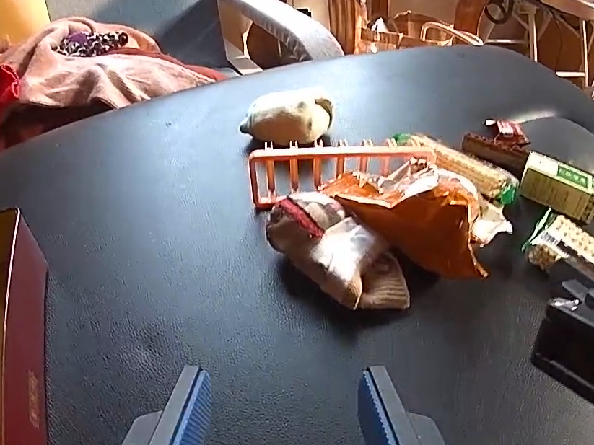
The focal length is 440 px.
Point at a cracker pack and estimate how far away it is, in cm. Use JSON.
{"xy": [587, 258], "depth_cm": 27.0}
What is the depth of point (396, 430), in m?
0.089
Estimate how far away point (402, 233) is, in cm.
27.5
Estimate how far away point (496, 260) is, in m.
0.299
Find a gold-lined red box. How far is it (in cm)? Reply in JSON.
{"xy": [24, 347], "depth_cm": 22.2}
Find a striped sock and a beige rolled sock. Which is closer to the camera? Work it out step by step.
Striped sock: pixel (336, 252), depth ≈ 26.6 cm
Beige rolled sock: pixel (292, 116), depth ≈ 36.8 cm
Depths: 26.6 < 36.8
Closer: striped sock
